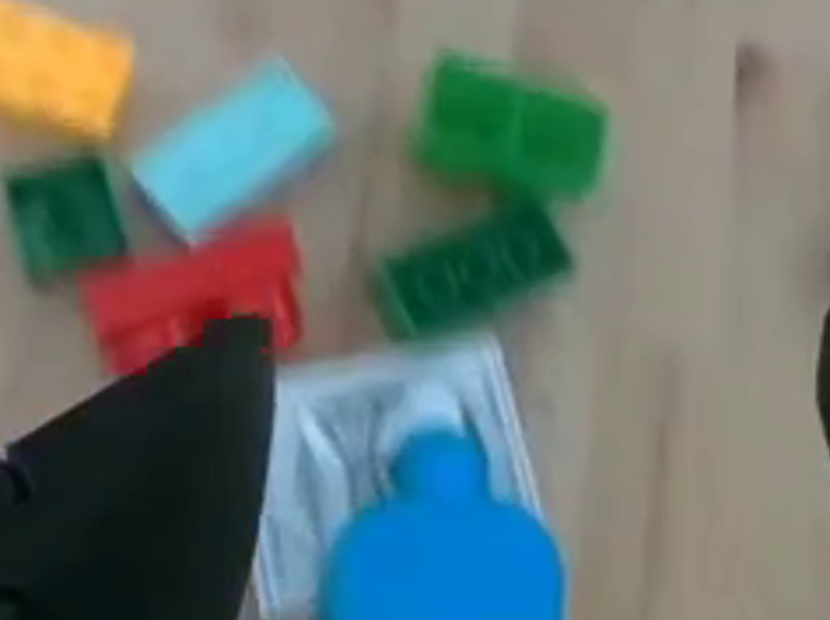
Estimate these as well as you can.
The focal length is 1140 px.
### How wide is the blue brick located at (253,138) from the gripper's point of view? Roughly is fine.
35 mm

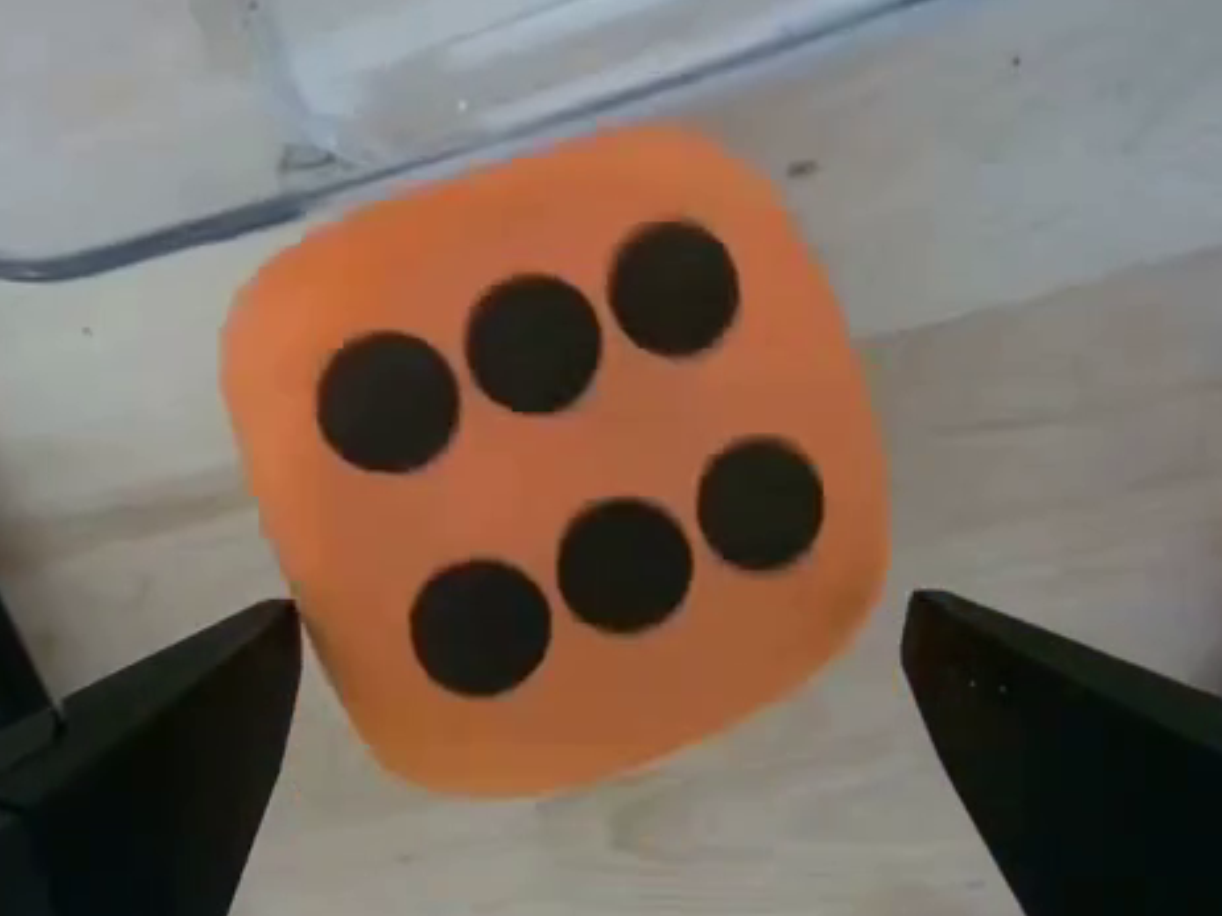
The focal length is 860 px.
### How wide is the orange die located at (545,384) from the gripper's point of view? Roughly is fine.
75 mm

